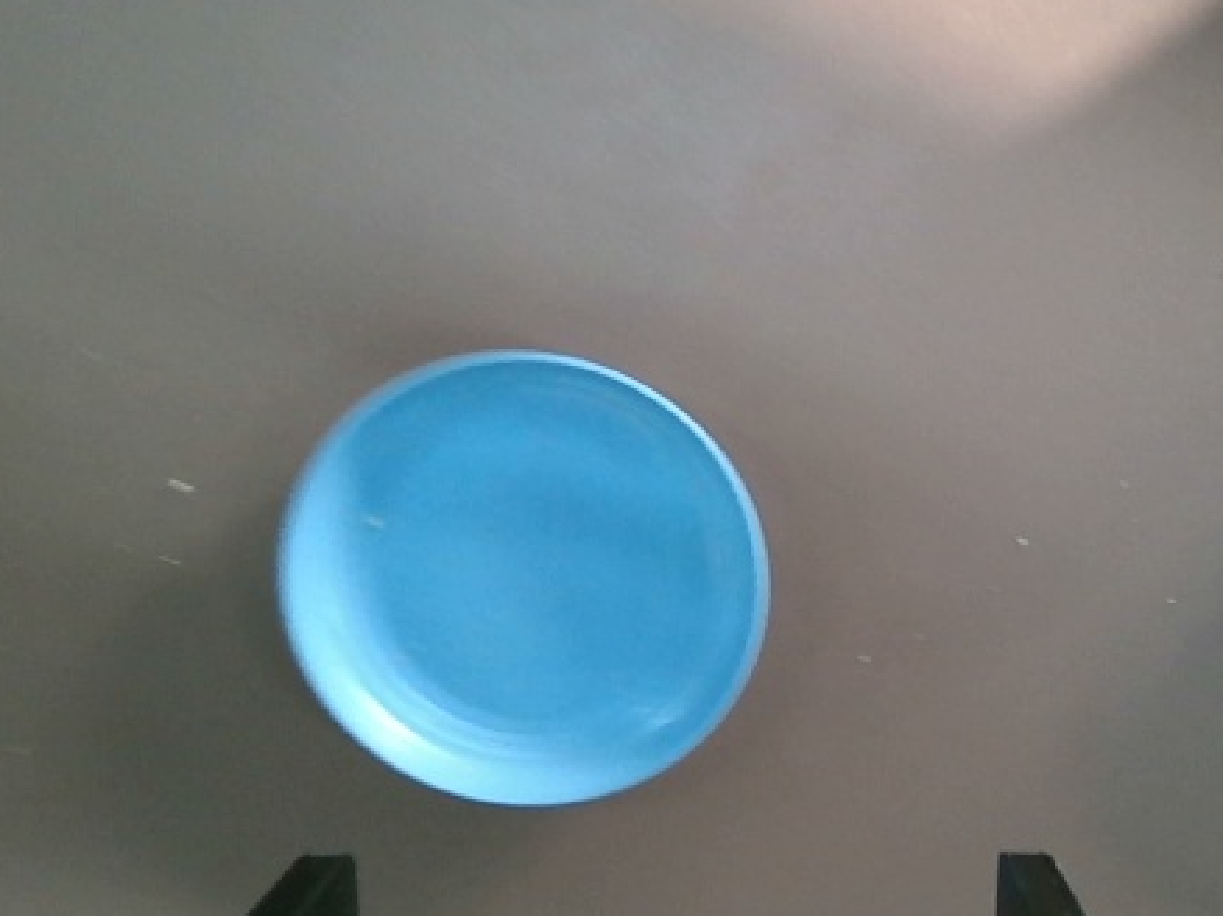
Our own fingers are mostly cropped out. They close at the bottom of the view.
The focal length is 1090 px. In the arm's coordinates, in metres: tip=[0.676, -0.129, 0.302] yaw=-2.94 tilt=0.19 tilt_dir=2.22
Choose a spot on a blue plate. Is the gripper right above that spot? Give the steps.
Blue plate: at (526, 579)
Going straight down, the gripper lands at: (663, 434)
Error right in the image ≈ -0.062 m
Error up in the image ≈ -0.065 m
Image right, in the arm's axes = (cos(yaw), sin(yaw)) = (cos(-2.94), sin(-2.94)) = (-0.980, -0.200)
Image up, in the arm's axes = (-sin(yaw), cos(yaw)) = (0.200, -0.980)
Move = error right · image right + error up · image up = -0.062 · (-0.980, -0.200) + (-0.065) · (0.200, -0.980) = (0.048, 0.076) m
Target = tip + move = (0.676, -0.129) + (0.048, 0.076) = (0.724, -0.053) m
Length of the move = √(0.048² + 0.076²) = 0.090 m
Lined up (within 0.02 m)? 0.090 ≥ 0.02, so no
